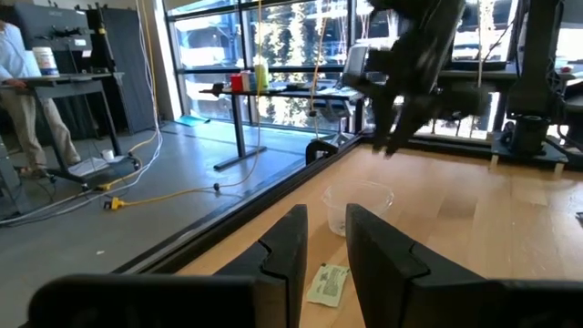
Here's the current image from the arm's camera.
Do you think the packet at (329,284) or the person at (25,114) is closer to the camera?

the packet

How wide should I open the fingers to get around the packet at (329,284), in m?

0.033 m

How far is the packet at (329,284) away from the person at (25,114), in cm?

333.0 cm

